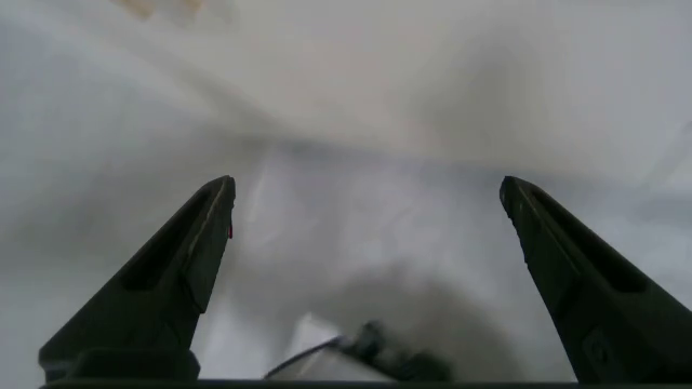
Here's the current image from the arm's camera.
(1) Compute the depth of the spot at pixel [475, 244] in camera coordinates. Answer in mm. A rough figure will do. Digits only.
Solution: 691
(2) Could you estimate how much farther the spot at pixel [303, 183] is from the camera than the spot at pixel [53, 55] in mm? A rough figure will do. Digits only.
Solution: 356
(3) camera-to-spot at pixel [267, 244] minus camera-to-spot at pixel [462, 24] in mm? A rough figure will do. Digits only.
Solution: 692
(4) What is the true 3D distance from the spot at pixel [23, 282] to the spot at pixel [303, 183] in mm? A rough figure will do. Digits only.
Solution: 602
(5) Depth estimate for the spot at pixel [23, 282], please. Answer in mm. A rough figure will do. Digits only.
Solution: 640
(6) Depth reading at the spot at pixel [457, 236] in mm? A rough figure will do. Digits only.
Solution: 712
